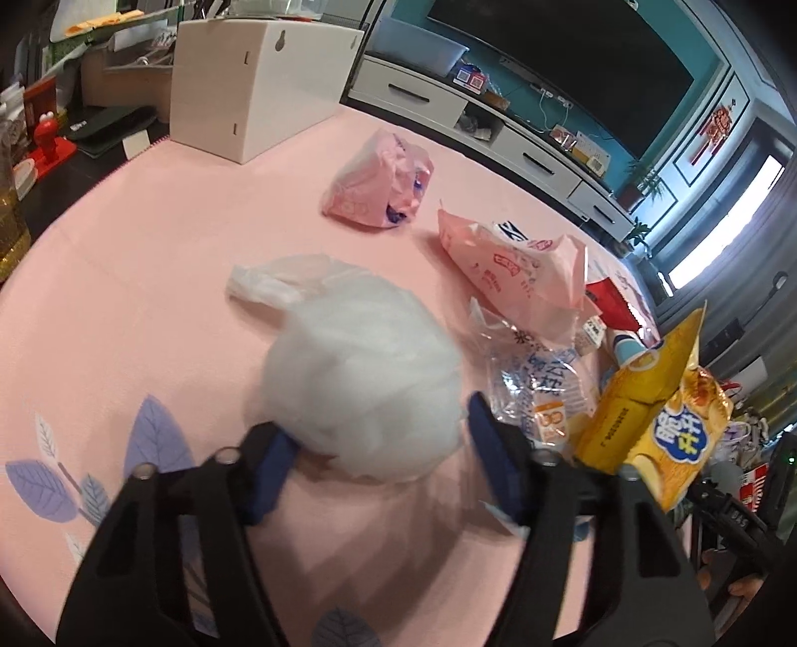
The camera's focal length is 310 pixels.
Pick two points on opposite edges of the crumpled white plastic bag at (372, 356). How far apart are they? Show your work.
Real size ≈ 6.1 cm
Endpoints: (264, 392), (446, 333)
Size in the image = √((446 − 264)² + (392 − 333)²) = 191 px
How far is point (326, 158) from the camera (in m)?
0.249
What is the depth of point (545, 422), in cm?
14.5
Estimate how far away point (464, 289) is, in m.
0.211
